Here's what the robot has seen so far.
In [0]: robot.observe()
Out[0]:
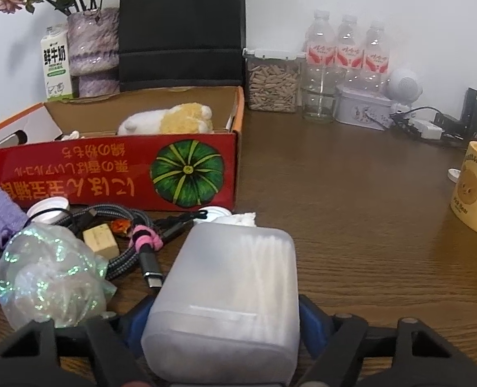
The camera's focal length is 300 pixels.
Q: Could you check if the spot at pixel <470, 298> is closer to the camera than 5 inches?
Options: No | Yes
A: No
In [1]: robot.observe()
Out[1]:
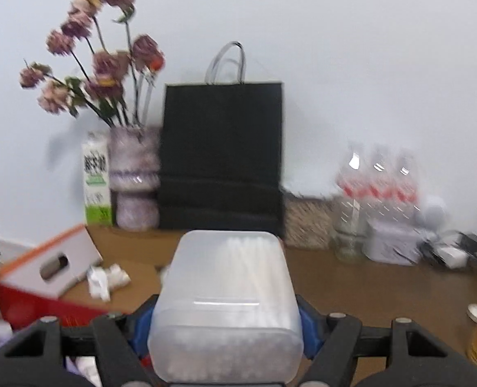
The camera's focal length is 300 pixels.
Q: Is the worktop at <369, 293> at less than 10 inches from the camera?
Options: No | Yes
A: No
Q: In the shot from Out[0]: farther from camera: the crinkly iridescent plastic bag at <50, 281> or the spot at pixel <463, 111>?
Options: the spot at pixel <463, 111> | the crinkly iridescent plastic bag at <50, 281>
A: the spot at pixel <463, 111>
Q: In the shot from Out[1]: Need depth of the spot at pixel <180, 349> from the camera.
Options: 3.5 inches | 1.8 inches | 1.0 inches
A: 3.5 inches
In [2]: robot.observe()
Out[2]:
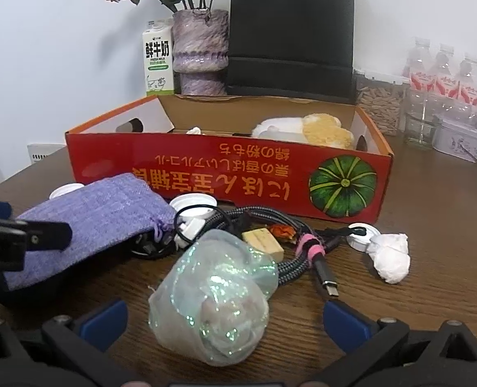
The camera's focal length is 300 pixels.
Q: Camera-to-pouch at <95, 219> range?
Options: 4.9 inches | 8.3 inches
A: 8.3 inches
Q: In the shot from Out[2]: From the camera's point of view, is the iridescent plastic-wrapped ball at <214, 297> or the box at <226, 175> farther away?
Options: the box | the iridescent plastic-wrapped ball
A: the box
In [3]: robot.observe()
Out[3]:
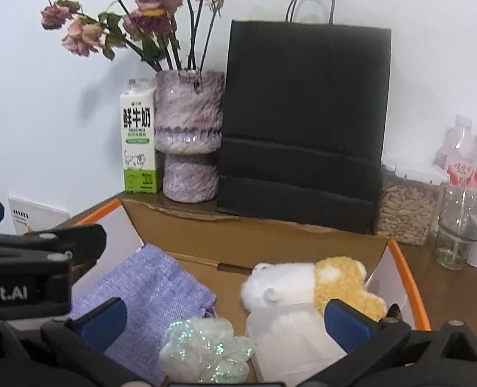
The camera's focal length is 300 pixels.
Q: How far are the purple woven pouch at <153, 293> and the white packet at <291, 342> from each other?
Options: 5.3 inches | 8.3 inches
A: 5.3 inches
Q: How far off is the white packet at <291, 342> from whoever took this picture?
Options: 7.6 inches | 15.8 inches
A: 7.6 inches
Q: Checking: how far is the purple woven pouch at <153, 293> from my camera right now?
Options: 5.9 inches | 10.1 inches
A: 10.1 inches
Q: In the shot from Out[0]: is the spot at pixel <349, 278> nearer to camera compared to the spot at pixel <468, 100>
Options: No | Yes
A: Yes
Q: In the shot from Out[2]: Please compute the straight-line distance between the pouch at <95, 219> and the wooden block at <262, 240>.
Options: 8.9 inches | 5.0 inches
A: 5.0 inches
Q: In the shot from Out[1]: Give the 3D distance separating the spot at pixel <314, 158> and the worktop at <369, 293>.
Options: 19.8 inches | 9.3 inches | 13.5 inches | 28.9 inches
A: 13.5 inches
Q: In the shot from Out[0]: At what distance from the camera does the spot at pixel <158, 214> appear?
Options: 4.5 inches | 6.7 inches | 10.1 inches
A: 10.1 inches
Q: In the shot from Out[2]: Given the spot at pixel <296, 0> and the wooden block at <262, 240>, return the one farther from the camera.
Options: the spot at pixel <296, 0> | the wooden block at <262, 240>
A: the spot at pixel <296, 0>
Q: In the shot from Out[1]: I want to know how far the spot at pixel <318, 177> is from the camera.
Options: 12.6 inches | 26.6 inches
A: 26.6 inches
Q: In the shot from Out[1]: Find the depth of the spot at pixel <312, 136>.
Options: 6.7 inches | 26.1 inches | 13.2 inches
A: 26.1 inches
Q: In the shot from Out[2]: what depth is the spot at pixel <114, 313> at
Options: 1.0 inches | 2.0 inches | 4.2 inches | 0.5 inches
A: 4.2 inches
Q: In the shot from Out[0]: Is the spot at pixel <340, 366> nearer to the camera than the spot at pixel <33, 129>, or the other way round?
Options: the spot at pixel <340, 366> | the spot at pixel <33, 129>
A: the spot at pixel <340, 366>
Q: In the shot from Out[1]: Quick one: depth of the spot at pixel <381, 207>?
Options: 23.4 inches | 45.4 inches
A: 23.4 inches
